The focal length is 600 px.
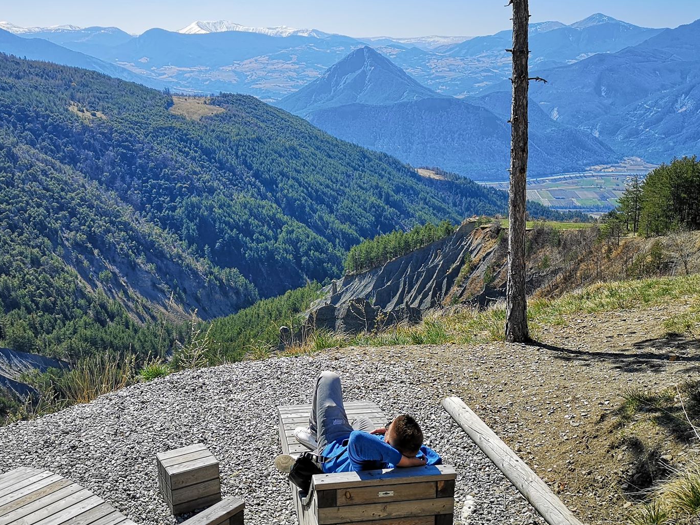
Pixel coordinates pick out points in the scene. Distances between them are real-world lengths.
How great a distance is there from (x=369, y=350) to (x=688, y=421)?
6.40 metres

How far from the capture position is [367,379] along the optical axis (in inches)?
362

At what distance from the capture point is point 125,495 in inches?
235

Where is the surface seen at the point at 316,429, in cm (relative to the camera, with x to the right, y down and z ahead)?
(-32, 157, 555)

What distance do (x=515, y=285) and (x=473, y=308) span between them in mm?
5890

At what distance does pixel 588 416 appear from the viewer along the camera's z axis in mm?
6881

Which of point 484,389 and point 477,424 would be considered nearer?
point 477,424

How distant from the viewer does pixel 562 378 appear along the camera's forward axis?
324 inches

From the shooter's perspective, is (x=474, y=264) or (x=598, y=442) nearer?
(x=598, y=442)

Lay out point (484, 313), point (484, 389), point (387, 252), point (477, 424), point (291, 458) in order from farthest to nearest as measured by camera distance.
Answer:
1. point (387, 252)
2. point (484, 313)
3. point (484, 389)
4. point (477, 424)
5. point (291, 458)

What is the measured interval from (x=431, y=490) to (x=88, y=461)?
439cm

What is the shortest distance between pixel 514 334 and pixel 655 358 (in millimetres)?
2519

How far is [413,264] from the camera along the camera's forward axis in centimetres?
6337

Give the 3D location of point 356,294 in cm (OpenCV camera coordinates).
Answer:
(67, 371, 6913)

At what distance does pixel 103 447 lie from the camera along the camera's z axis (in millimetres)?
7046

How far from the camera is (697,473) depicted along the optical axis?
4.36m

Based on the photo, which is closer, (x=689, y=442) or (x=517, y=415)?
(x=689, y=442)

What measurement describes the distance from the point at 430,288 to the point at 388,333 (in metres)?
41.8

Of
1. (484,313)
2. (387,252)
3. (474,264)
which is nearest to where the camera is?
(484,313)

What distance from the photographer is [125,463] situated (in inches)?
262

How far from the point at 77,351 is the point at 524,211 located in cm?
7789

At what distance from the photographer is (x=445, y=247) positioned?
58.2m

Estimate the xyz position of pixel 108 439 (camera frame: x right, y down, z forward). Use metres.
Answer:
(-3.01, 2.21, 7.28)
